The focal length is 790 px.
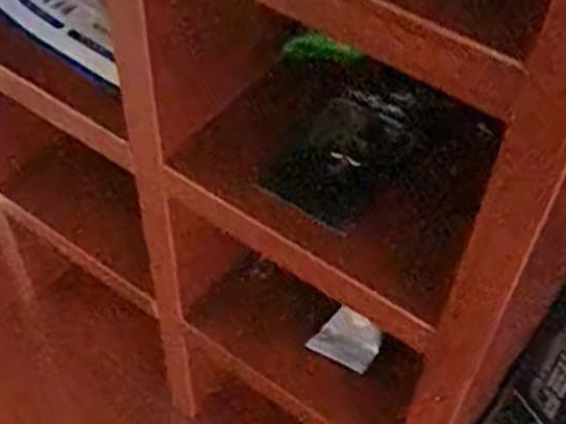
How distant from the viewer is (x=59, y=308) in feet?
1.852

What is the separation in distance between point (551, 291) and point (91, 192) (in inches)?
12.12

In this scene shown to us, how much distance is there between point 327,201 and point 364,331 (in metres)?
0.069

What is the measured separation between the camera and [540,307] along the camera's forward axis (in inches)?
20.09

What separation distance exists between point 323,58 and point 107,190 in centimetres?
20.1

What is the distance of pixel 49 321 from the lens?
571mm

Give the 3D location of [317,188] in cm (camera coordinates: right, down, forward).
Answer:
(1.7, -1.2, 39.3)

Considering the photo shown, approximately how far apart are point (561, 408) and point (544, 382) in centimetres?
1.8

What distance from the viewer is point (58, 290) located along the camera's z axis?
55.5 cm

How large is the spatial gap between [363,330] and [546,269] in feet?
0.633

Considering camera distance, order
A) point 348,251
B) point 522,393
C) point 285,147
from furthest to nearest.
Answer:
point 522,393 > point 348,251 > point 285,147

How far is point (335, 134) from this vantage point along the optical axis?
0.384m

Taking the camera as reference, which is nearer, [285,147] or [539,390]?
[285,147]

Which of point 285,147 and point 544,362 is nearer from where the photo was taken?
point 285,147

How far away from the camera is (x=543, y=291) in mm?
519

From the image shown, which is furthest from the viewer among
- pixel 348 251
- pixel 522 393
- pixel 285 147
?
pixel 522 393

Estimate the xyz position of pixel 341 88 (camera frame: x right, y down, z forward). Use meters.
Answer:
(0.027, -0.057, 0.364)

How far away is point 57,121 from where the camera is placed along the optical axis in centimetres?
41.6

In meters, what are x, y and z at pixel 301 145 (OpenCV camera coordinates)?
(0.009, -0.032, 0.378)

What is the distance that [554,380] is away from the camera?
48.8 centimetres

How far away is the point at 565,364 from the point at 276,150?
0.255m

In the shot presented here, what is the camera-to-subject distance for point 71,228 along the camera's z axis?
51.8 cm

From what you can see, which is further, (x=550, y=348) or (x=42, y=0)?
(x=550, y=348)
